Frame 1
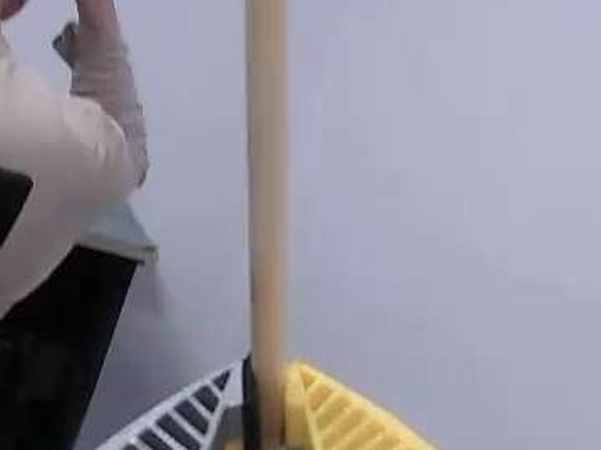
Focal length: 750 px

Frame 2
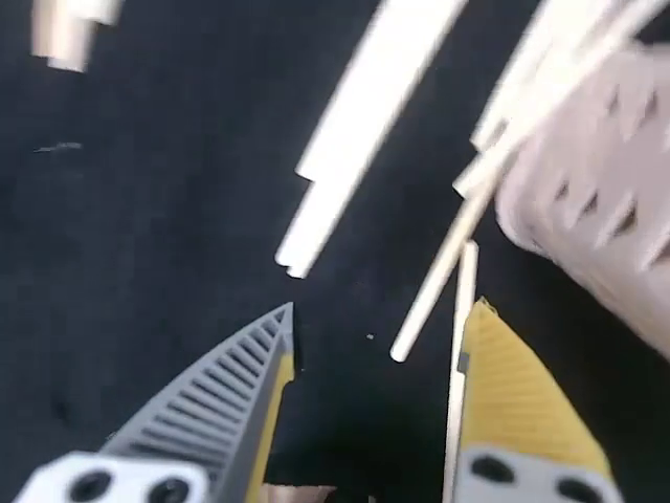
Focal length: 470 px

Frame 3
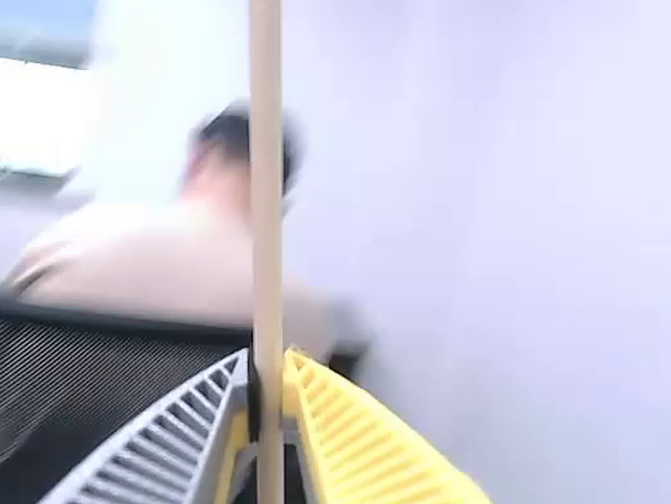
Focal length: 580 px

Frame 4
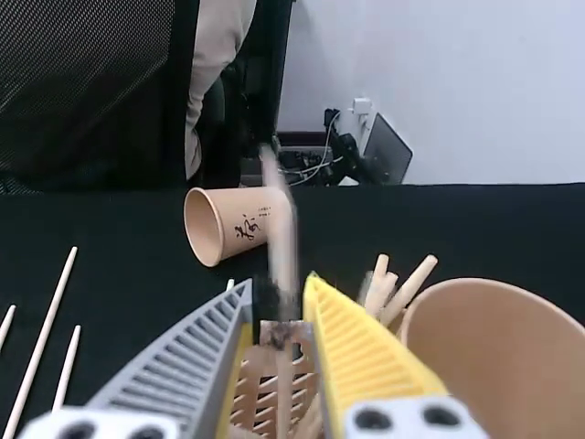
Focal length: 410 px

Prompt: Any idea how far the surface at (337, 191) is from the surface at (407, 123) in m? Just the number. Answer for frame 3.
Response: 0.25

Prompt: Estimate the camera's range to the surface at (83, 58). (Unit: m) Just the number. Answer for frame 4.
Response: 0.50

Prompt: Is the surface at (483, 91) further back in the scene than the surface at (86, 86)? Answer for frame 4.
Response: Yes.

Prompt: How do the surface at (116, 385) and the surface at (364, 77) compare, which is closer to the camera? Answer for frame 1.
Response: surface at (364, 77)

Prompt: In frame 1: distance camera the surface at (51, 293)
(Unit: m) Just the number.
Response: 1.42

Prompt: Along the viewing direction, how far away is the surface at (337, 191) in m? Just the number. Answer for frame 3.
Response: 1.57

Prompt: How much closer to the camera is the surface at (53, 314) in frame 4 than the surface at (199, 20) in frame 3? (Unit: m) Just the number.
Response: 1.28

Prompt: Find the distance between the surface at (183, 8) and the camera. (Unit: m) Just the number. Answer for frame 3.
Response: 1.63

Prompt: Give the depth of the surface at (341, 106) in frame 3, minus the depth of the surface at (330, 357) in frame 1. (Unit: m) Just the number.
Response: 0.34

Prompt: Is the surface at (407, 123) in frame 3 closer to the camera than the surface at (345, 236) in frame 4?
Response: No.

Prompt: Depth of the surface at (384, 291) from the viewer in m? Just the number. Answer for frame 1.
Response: 1.14

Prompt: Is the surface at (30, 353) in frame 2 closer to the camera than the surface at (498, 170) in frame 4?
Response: Yes.

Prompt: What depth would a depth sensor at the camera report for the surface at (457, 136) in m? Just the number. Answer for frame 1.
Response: 1.06

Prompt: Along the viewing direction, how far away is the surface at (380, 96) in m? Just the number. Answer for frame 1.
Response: 1.22

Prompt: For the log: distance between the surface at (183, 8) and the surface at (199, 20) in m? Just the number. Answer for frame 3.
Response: 0.06

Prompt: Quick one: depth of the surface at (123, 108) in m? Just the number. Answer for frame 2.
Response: 0.18

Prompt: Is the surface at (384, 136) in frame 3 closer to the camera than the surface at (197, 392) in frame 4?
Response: No.

